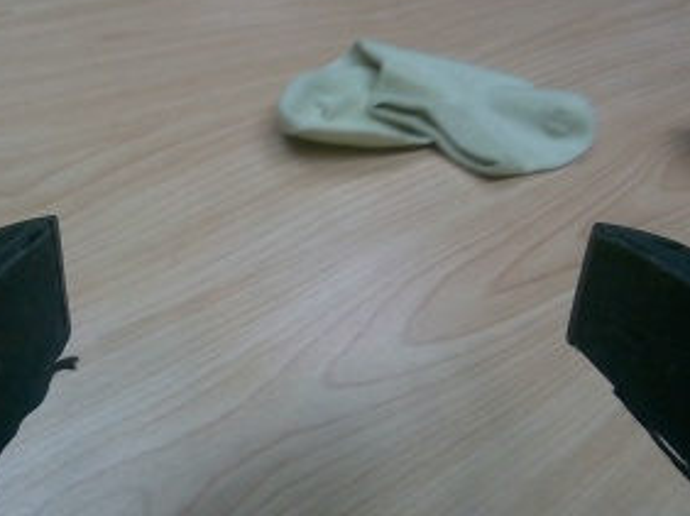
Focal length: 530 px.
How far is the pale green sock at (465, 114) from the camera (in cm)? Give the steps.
Real size ≈ 13.3 cm
Edge pixels: (291, 80), (591, 139)
Apparent size = √((591 − 291)² + (139 − 80)²) = 306 px
Distance from the camera = focal length × real size ÷ apparent size = 530 × 13.3 ÷ 306 = 23.0 cm
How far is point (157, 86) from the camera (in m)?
0.253
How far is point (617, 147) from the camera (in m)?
0.238
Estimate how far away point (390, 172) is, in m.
0.215
